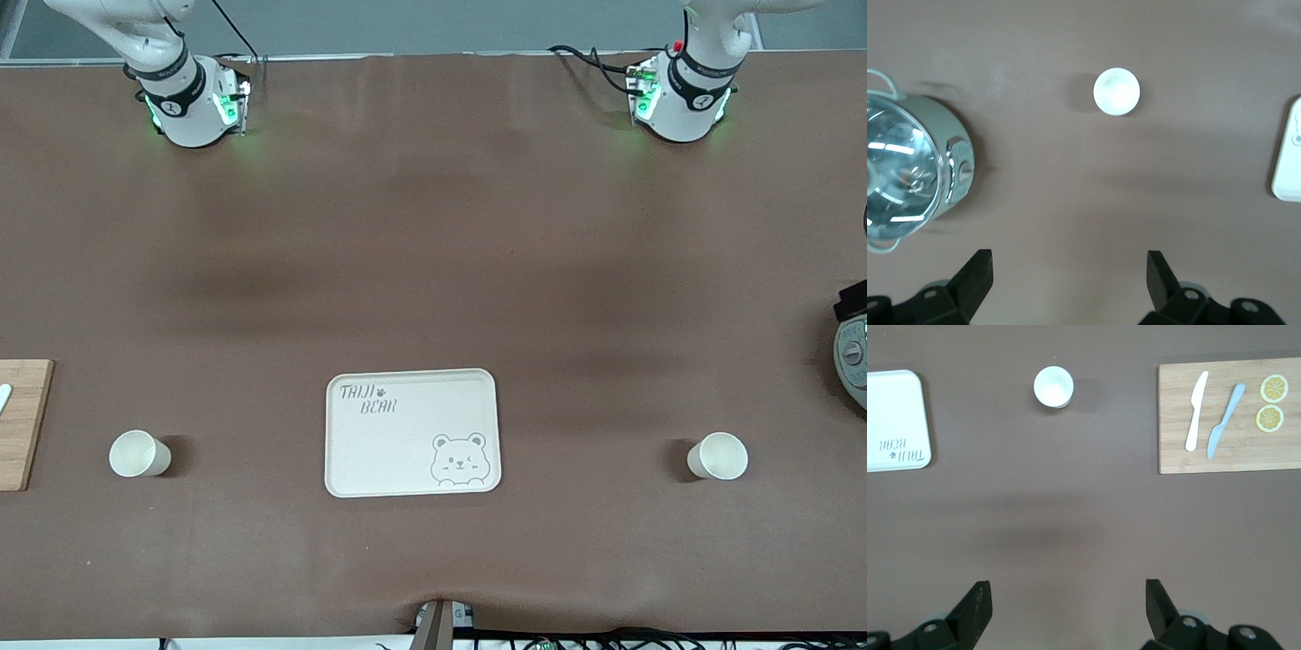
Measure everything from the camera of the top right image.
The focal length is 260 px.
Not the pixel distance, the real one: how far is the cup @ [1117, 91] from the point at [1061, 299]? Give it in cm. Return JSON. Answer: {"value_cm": 48.9}
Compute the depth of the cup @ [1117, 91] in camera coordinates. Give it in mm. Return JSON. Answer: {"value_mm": 462}
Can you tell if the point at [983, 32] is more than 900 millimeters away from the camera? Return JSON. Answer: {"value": false}
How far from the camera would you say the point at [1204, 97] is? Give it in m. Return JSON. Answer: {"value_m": 0.523}
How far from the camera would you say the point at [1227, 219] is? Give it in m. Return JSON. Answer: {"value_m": 0.578}
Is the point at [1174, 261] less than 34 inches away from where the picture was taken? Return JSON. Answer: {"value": true}
